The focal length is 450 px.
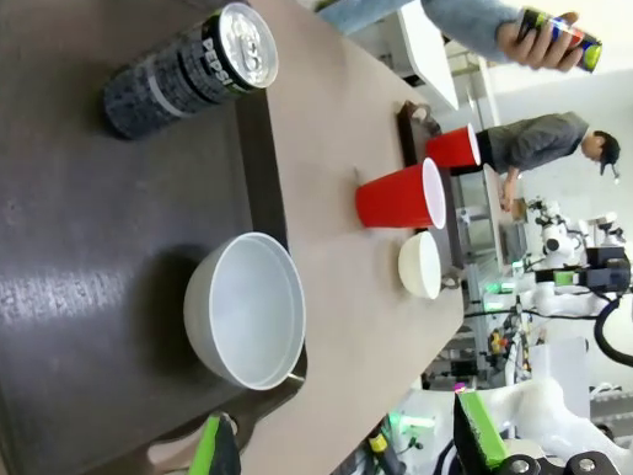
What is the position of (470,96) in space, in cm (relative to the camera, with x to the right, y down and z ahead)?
(131.5, -121.3, 355.2)

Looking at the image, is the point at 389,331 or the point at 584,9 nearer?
the point at 389,331

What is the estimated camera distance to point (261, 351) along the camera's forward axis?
0.338m

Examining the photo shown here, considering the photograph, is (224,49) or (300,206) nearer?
(224,49)

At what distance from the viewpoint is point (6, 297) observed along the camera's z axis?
0.654ft

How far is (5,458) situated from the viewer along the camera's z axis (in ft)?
0.575

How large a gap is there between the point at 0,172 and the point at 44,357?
106 mm

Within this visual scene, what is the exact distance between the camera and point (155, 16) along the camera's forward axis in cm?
31.3

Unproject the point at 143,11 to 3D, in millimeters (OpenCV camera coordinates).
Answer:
(-135, -177, 301)

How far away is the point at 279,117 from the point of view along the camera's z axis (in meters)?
0.453

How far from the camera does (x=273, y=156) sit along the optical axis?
1.263 feet

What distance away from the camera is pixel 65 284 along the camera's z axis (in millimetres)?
234

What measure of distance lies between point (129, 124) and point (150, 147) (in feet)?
0.134

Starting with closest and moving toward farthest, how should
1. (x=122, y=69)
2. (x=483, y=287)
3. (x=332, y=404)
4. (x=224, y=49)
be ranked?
(x=224, y=49) → (x=122, y=69) → (x=332, y=404) → (x=483, y=287)

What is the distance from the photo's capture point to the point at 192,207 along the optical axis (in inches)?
13.09

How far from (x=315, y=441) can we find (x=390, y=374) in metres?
0.212

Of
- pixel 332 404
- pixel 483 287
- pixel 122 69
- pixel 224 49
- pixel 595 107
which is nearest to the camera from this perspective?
pixel 224 49

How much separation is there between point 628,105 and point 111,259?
4579mm

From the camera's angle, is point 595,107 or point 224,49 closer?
point 224,49

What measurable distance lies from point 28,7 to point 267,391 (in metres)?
0.348

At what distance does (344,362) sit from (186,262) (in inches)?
10.05

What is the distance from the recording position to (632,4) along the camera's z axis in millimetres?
2823

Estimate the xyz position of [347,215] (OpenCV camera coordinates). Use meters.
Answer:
(0.038, -0.027, 0.555)
